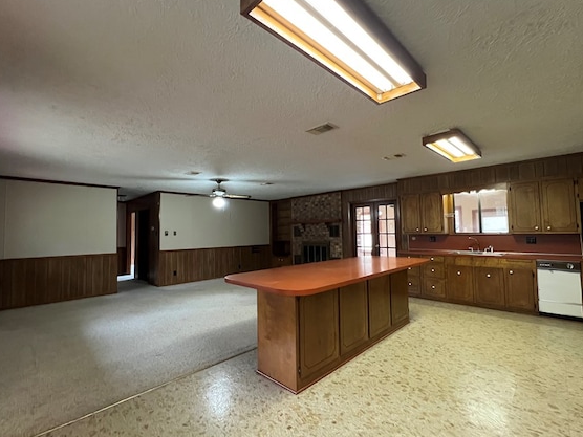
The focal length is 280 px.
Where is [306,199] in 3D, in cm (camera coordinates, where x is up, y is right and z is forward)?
(55, 43, 834)

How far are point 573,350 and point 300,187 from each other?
16.5ft

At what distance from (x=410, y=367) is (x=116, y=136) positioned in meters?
3.78

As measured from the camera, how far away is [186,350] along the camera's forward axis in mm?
3144

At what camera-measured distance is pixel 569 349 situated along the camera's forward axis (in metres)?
3.07

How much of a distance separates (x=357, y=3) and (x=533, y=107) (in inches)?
86.9

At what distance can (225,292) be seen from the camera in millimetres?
6084

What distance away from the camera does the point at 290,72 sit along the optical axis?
187cm

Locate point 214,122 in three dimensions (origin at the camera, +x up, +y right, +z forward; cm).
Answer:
(92, -74, 270)

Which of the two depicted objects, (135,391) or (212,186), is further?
(212,186)

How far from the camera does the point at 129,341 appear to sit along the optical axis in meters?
3.42

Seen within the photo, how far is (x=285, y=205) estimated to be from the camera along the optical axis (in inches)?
359

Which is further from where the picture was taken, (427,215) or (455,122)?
(427,215)

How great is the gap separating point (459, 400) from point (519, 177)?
12.8ft

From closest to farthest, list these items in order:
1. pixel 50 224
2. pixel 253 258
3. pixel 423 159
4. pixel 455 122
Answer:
pixel 455 122, pixel 423 159, pixel 50 224, pixel 253 258

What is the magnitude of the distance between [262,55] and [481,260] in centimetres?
471

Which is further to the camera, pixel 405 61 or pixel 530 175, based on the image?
pixel 530 175

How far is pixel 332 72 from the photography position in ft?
5.13

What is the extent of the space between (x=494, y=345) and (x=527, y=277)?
68.6 inches

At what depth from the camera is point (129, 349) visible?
10.4 ft

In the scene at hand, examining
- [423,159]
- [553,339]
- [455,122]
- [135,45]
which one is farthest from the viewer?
[423,159]

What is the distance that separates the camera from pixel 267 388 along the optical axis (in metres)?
2.38

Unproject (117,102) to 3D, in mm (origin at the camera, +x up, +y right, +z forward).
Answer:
(922, -1379, 2235)
